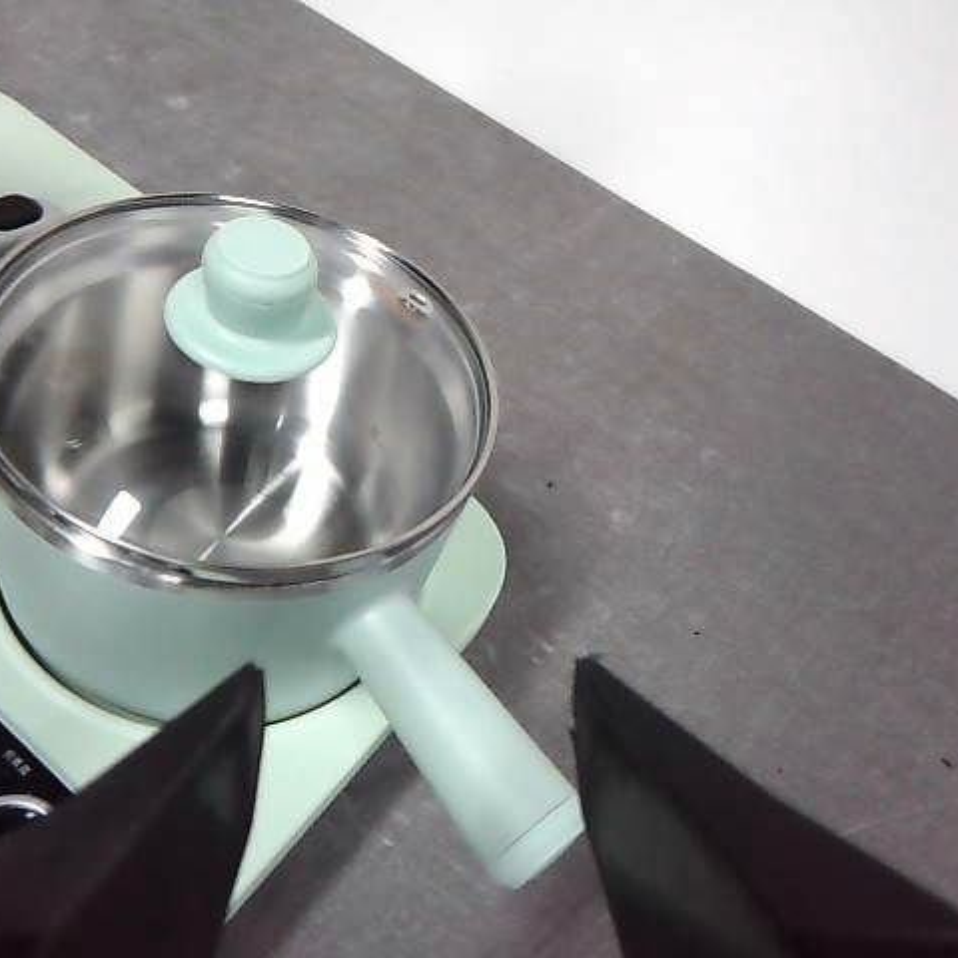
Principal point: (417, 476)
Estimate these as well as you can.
Prompt: Find the displacement vector from the gripper fingertips to the lid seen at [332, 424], in centimetres, with components along the camera axes, x right, y up, z forward.
Response: (-3.0, 4.7, 17.9)

Prompt: I'm trying to figure out where the mint-green knob is compared to the tips of the gripper fingers. Can you give me x, y, z in centimetres? The axes follow the camera: x right, y up, z forward.
Response: (-4.7, 7.3, 12.0)

